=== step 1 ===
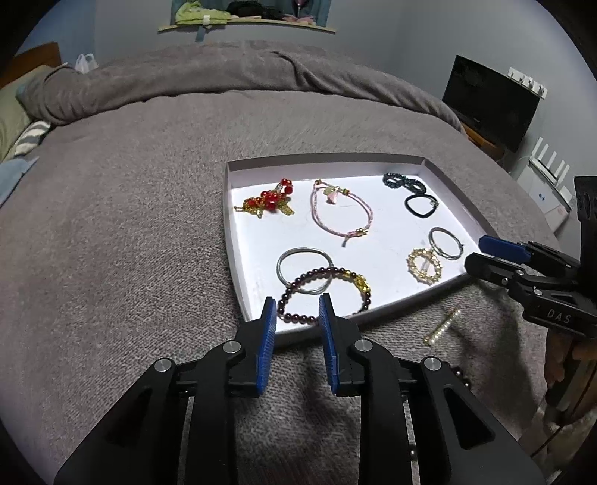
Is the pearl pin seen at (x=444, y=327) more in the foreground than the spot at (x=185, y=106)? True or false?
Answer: True.
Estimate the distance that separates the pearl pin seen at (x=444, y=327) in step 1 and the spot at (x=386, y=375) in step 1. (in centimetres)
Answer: 13.9 cm.
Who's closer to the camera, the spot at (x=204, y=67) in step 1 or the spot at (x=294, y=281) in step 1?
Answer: The spot at (x=294, y=281) in step 1.
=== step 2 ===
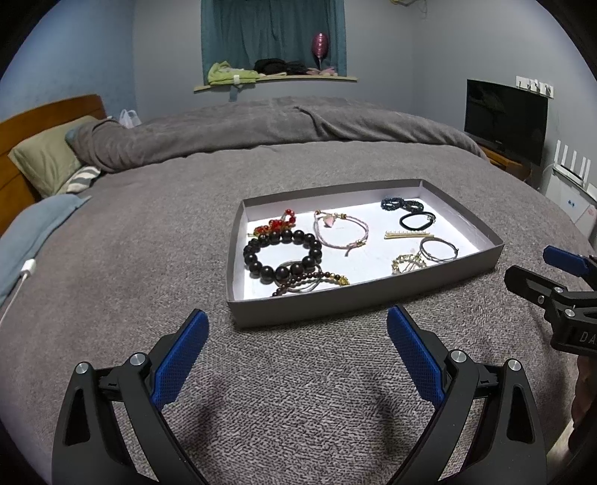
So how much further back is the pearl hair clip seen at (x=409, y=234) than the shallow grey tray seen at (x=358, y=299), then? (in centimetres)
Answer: 9.0 cm.
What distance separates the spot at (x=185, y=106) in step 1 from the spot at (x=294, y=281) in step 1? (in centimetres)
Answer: 51.9 cm.
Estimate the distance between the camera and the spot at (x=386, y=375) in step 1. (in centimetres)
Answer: 6.3 cm.
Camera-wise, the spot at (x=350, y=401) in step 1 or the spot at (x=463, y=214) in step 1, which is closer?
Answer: The spot at (x=350, y=401) in step 1.
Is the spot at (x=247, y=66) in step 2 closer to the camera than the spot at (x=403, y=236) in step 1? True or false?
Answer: False.
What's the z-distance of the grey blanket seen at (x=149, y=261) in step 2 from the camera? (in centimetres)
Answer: 25.8 cm.
